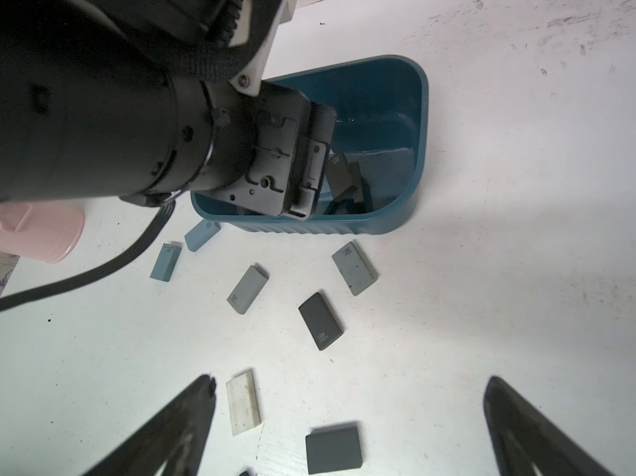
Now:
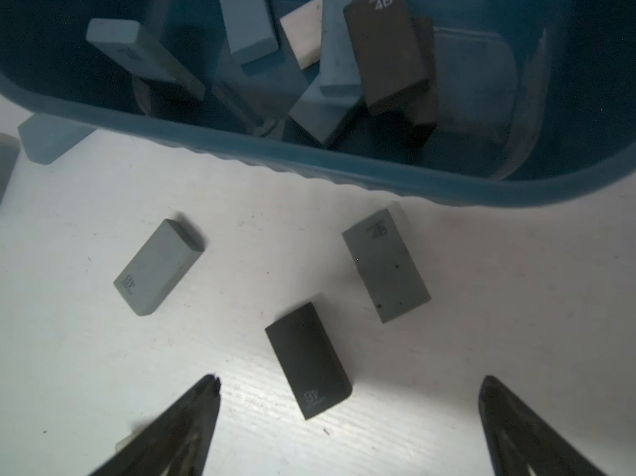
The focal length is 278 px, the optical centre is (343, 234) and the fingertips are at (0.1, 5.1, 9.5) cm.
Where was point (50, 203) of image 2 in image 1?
[195, 270]
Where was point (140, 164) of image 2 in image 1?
[238, 243]
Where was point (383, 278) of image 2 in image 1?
[351, 273]
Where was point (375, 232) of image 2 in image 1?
[346, 253]
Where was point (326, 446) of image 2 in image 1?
[332, 369]
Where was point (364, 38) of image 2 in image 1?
[329, 175]
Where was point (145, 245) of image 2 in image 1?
[241, 279]
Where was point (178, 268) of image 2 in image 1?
[257, 286]
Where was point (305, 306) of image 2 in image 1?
[316, 293]
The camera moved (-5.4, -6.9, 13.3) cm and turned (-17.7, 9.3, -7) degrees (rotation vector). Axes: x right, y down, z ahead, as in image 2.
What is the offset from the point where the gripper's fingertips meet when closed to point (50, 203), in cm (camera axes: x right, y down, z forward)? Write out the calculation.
Match in image 1: (195, 270)
Lens distortion: small
With the camera's turn undone = (195, 270) rotated by (17.7, -9.3, 7) degrees = (129, 159)
Shift in x = 129 - 50 = 79 px
Pixels from centre = 129 - 343 = -214 px
Depth = (focal length * move right - pixels from centre * move ahead) / shift = (278 * (-5.4) - (-214) * 13.3) / 79 = (-1501.2 - (-2846.2)) / 79 = 1345 / 79 = 17.0 cm
Right of the camera = (x - centre x) * depth / focal length = (50 - 343) * 17.0 / 278 = -17.9 cm
Down from the camera = (y - centre y) * depth / focal length = (203 - 234) * 17.0 / 278 = -1.9 cm
Offset = (right, down, depth) - fingertips = (-17.9, -1.9, 17.0) - (0.1, 5.1, 9.5) = (-18.0, -7.0, 7.5) cm
Between the fingers? no
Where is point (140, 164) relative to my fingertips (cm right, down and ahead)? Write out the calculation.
Match in image 1: (238, 243)
Lens distortion: small
With the camera's turn undone = (238, 243) rotated by (17.7, -9.3, 7) degrees = (181, 134)
Shift in x = 181 - 140 = 41 px
Pixels from centre = 181 - 343 = -162 px
Depth = (focal length * move right - pixels from centre * move ahead) / shift = (278 * (-5.4) - (-162) * 13.3) / 41 = (-1501.2 - (-2154.6)) / 41 = 653.4 / 41 = 15.9 cm
Right of the camera ~ -11.7 cm
Down from the camera ~ -3.8 cm
Offset = (right, down, depth) - fingertips = (-11.7, -3.8, 15.9) - (0.1, 5.1, 9.5) = (-11.8, -8.9, 6.4) cm
Between the fingers? no
